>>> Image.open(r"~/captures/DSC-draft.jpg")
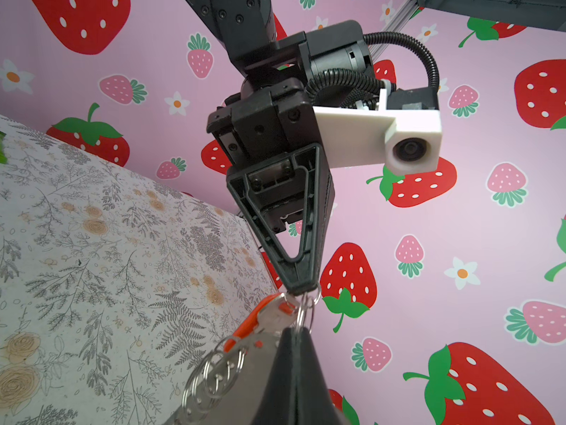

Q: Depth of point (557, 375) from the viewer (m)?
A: 0.374 metres
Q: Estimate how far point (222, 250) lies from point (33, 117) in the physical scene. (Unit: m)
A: 0.529 metres
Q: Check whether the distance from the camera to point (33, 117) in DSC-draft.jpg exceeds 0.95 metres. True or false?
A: False
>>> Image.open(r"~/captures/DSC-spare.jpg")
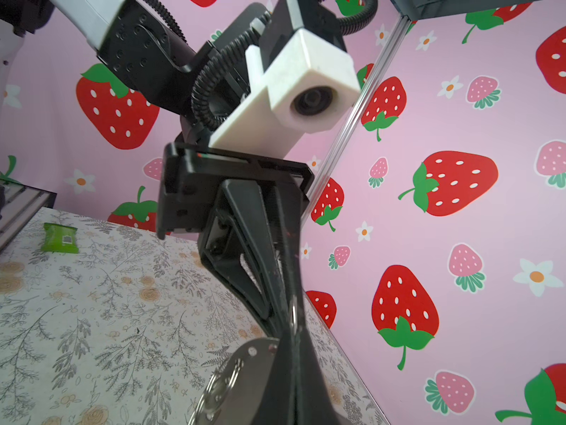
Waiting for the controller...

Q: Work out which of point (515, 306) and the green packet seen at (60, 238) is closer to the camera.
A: Point (515, 306)
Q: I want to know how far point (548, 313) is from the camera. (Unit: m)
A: 0.390 metres
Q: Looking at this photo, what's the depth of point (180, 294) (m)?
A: 0.552 metres
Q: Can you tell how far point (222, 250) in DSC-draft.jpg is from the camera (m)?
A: 0.698 metres
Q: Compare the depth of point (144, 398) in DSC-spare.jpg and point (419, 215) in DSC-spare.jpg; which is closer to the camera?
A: Point (144, 398) in DSC-spare.jpg
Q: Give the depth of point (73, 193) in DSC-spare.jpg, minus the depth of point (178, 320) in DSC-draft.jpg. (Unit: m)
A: 0.215 metres
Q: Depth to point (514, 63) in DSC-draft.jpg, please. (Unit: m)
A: 0.550 metres
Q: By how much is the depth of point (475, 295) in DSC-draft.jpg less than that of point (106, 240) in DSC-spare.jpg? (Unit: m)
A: 0.118 metres
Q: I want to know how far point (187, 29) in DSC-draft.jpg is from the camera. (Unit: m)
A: 0.603 metres
